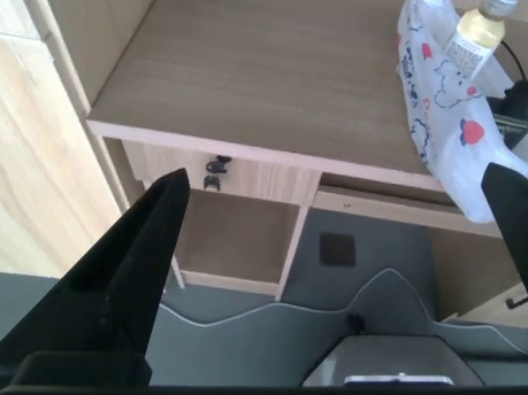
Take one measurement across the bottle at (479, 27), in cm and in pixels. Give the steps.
Actual span ≈ 6.0 cm
Endpoints: (463, 16), (499, 41)
Span in the image = √((499 − 463)² + (41 − 16)²) = 44 px
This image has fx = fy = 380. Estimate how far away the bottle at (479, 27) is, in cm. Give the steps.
Distance from the camera = focal length × actual span ÷ span in the image = 380 × 6.0 ÷ 44 = 51.8 cm
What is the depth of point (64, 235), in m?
0.749
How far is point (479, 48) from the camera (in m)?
0.508
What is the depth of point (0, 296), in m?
1.001
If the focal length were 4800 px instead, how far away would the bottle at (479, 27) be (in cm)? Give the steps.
Distance from the camera = focal length × actual span ÷ span in the image = 4800 × 6.0 ÷ 44 = 654.5 cm
